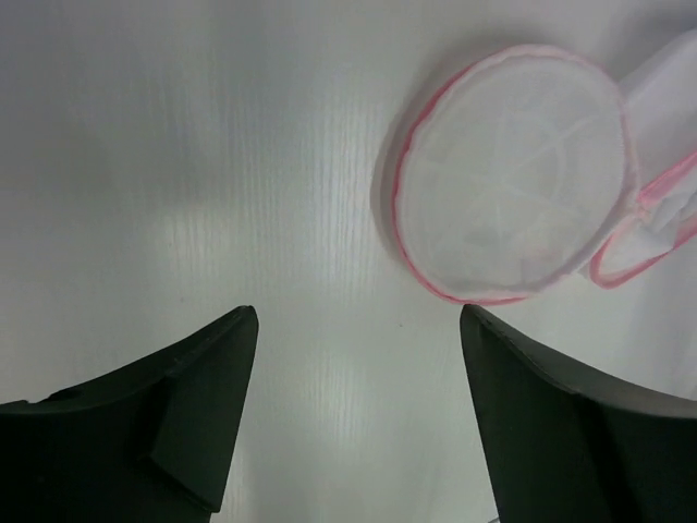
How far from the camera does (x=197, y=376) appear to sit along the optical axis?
97mm

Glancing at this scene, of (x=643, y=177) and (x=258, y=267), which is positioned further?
(x=643, y=177)

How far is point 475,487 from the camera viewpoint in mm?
428

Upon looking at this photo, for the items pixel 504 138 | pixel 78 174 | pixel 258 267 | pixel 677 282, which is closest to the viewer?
pixel 78 174

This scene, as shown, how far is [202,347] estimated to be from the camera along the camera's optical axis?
0.103 metres

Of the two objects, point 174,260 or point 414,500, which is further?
point 414,500

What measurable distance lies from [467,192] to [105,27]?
0.192m

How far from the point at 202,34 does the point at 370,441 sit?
281 mm

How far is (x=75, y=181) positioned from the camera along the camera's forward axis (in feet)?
0.544

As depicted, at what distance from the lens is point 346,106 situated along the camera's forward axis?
0.203m

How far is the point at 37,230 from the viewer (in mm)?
167

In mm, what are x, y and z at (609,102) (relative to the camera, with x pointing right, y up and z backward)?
(146, 91, -241)

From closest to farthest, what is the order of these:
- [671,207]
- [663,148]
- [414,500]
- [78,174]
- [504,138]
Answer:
1. [78,174]
2. [504,138]
3. [663,148]
4. [671,207]
5. [414,500]

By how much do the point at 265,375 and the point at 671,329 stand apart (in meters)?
0.483

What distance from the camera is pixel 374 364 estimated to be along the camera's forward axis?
28.5 centimetres

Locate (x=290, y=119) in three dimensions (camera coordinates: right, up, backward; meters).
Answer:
(-0.029, 0.065, -0.193)

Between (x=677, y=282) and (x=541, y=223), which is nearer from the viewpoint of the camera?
(x=541, y=223)

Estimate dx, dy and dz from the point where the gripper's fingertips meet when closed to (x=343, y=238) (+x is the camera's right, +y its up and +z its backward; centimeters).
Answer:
(-0.7, 3.2, -8.3)

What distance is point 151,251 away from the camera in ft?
0.623

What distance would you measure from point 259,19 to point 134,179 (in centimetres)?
8.3

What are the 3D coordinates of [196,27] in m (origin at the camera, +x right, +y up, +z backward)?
(-0.061, 0.091, -0.163)

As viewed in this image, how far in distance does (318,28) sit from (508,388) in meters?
0.163

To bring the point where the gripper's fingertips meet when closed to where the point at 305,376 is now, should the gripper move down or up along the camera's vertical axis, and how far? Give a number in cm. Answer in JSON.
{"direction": "down", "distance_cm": 5.1}

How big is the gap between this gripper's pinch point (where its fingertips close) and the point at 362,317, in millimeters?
115

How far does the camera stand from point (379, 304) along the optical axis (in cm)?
26.4

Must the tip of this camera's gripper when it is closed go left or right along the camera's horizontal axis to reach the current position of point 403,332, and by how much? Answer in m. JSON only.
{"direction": "right", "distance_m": 0.032}

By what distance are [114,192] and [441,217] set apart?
170 mm
